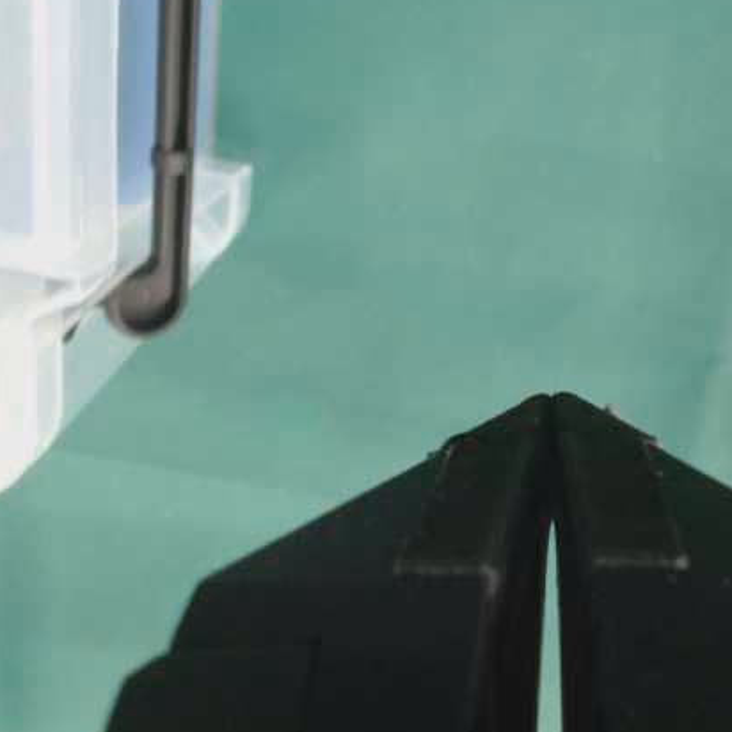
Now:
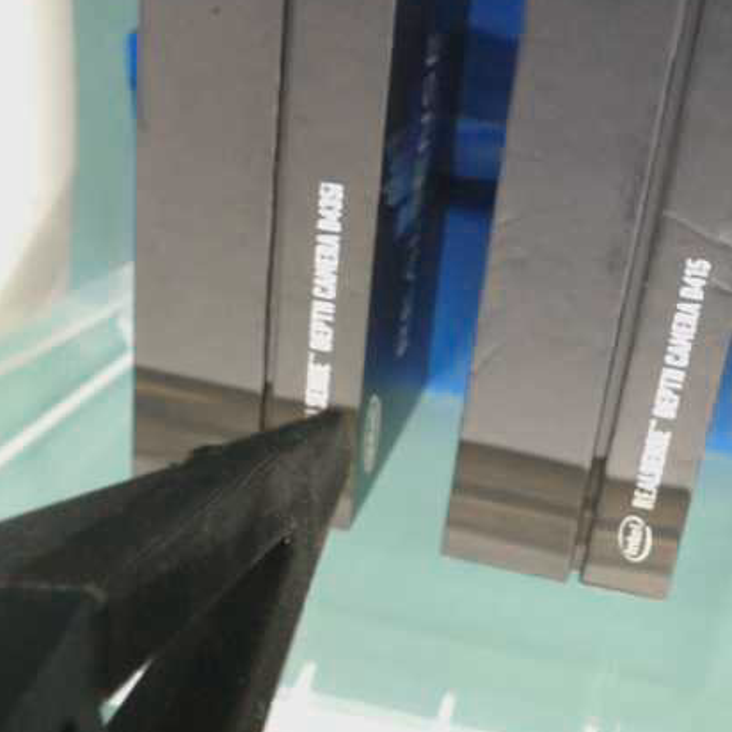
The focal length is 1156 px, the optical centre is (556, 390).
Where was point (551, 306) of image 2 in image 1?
out of view
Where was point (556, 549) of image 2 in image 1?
out of view
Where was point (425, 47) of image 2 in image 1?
out of view
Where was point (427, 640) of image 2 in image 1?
out of view
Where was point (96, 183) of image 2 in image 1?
out of view
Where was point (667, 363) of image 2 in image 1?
out of view
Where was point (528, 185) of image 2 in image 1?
out of view
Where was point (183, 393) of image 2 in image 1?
out of view
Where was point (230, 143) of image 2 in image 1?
out of view
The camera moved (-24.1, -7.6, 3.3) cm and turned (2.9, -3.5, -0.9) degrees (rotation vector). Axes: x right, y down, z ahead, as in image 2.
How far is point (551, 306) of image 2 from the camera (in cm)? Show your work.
In image 1: out of view, so can't triangulate
Estimated depth ≈ 24.4 cm
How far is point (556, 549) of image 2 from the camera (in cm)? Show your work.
In image 1: out of view, so can't triangulate
Estimated depth ≈ 26.6 cm
